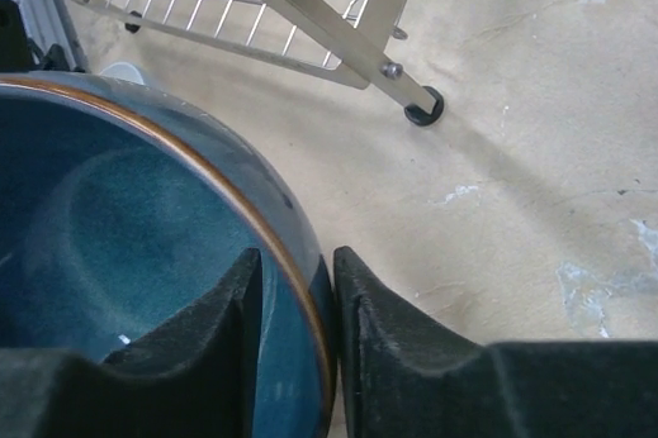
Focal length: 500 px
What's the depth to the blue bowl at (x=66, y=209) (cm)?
17.4

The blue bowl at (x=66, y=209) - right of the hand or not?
No.

